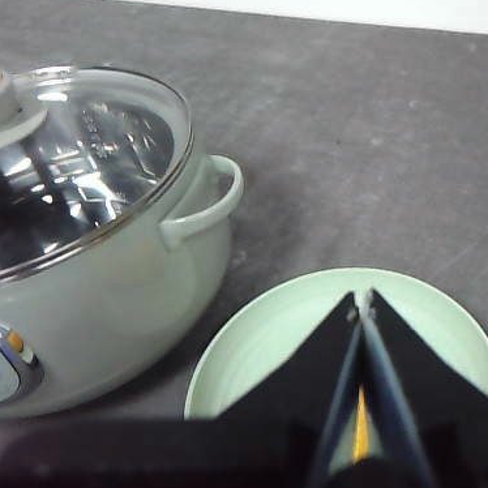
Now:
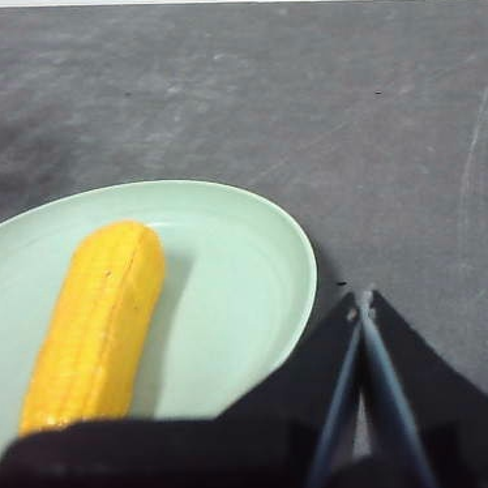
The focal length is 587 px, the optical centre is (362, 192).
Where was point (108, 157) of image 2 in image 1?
[328, 215]
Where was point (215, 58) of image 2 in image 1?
[411, 104]
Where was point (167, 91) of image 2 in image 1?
[371, 143]
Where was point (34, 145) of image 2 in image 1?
[270, 191]
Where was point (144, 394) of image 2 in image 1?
hidden
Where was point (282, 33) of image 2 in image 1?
[472, 78]
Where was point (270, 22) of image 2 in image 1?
[461, 62]
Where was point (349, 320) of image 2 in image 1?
on the gripper
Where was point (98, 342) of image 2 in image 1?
hidden
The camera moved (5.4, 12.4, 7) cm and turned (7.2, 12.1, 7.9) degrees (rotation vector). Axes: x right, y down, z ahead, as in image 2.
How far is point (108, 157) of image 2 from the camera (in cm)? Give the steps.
Match in image 1: (328, 215)
Lens distortion: small
With the camera's turn undone = (328, 215) rotated by (-7.2, -12.1, -7.9) degrees = (208, 305)
Shift in y = 305 − 157 = 148 px
Pixels from centre = 305 − 192 = 113 px
Depth = (focal length × move down − pixels from centre × move ahead) ÷ shift = (587 × 12.4 − 113 × 7) ÷ 148 = (7278.8 − 791) ÷ 148 = 6487.8 ÷ 148 = 43.8 cm
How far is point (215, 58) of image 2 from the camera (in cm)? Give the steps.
Match in image 1: (411, 104)
Lens distortion: small
With the camera's turn undone = (411, 104) rotated by (-7.2, -12.1, -7.9) degrees = (279, 181)
Shift in y = 181 − 58 = 123 px
Pixels from centre = 181 − 192 = -11 px
Depth = (focal length × move down − pixels from centre × move ahead) ÷ shift = (587 × 12.4 − (-11) × 7) ÷ 123 = (7278.8 − (-77)) ÷ 123 = 7355.8 ÷ 123 = 59.8 cm
